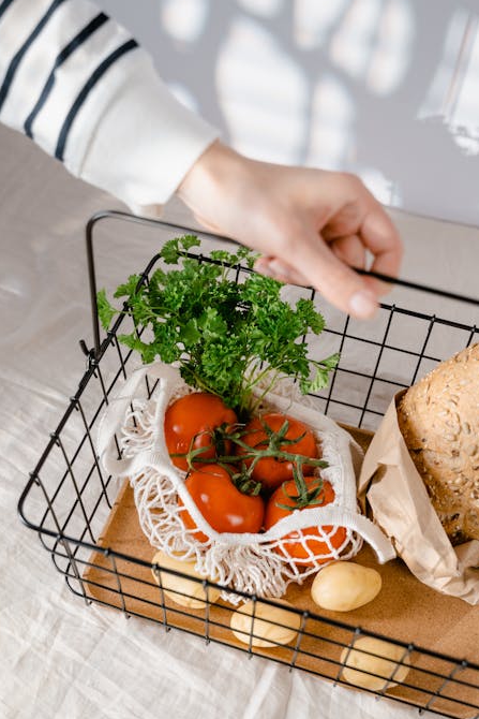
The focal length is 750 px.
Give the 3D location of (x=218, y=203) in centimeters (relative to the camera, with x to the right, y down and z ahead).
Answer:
(-1, -10, 46)

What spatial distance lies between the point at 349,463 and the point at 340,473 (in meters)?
0.02

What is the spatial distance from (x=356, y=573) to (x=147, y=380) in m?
0.31

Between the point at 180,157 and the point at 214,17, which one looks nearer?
the point at 180,157

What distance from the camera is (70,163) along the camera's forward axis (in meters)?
0.47

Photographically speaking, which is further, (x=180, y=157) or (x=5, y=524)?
(x=5, y=524)

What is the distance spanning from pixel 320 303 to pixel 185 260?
324 millimetres

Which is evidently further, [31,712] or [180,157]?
[31,712]

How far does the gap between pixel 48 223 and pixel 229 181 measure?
620 mm

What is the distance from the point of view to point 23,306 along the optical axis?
902mm

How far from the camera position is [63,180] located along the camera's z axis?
3.57 feet

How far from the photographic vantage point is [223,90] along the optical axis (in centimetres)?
109

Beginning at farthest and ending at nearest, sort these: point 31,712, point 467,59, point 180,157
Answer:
point 467,59
point 31,712
point 180,157

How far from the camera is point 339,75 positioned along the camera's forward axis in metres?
1.01

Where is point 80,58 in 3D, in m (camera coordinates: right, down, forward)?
(-0.10, -0.18, 0.46)

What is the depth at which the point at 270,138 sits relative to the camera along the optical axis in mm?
1119

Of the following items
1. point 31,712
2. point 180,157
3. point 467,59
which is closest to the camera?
point 180,157

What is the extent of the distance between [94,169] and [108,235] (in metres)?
0.55

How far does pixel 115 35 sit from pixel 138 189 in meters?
0.10

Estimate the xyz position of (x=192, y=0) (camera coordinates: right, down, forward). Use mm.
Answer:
(-63, -482, 1008)

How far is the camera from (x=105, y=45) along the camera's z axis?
1.51 ft

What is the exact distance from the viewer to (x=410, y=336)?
909 mm

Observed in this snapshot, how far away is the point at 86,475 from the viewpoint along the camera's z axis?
0.74 m
